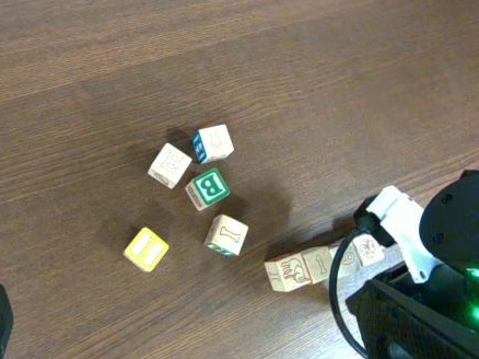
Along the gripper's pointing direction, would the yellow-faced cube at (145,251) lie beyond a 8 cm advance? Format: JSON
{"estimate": true}
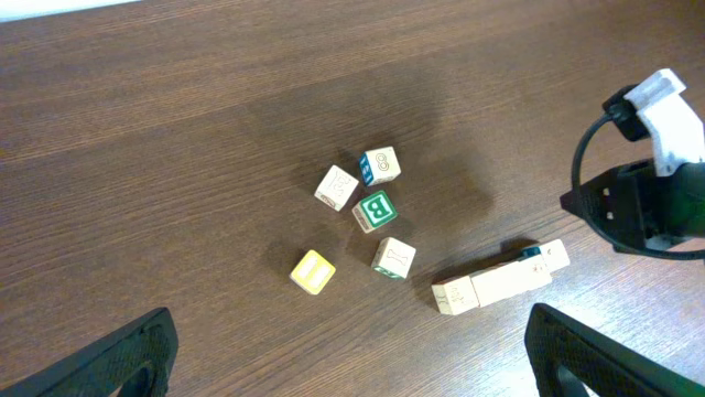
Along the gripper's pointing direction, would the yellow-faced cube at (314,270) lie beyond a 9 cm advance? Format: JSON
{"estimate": true}
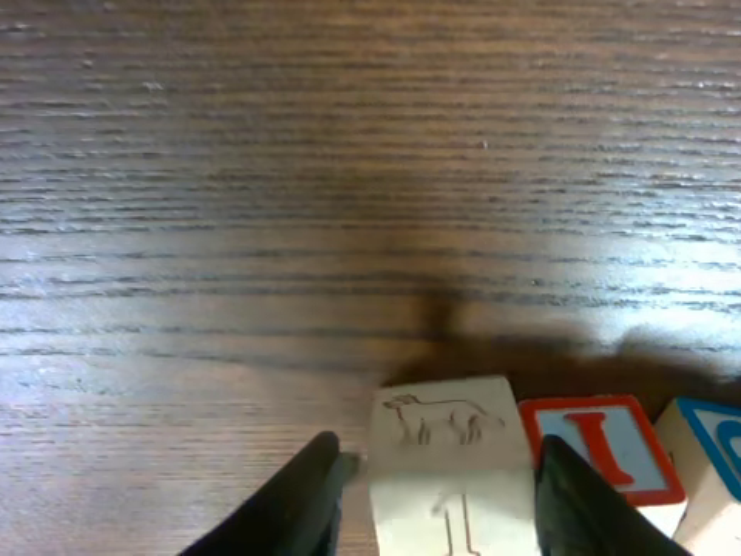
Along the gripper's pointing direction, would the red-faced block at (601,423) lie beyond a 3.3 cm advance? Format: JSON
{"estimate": false}
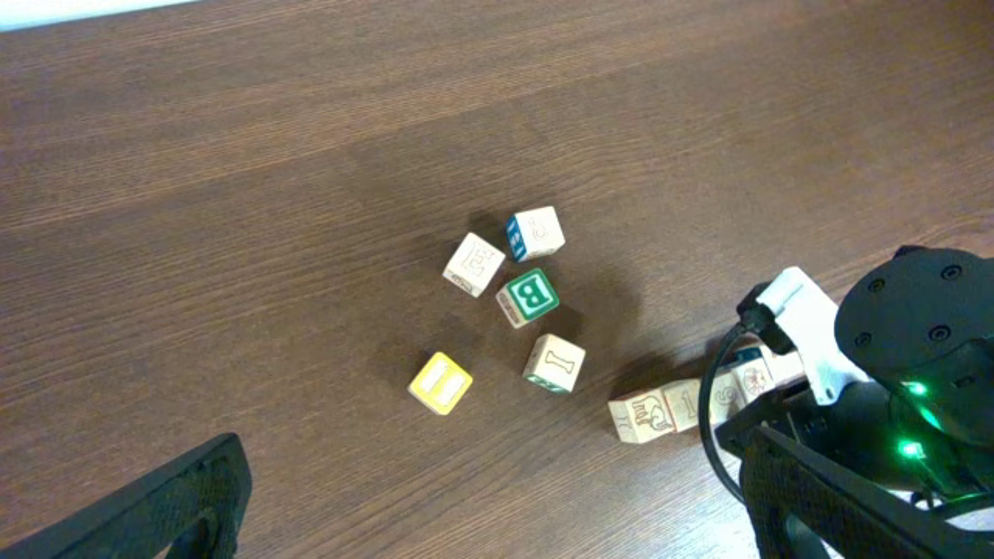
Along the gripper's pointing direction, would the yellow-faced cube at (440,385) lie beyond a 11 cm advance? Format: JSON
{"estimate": true}
